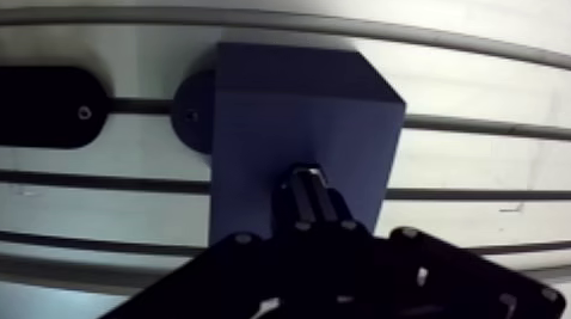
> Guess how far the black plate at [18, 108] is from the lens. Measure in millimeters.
Somewhere near 210 mm.
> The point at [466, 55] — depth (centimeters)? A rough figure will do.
Around 24 cm.
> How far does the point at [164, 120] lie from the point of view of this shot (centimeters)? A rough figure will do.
I'd say 24 cm.
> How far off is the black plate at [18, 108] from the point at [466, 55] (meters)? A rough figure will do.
That's roughly 0.25 m.
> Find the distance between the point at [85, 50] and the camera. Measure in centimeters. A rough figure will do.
Depth: 22 cm.
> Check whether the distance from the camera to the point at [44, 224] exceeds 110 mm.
yes
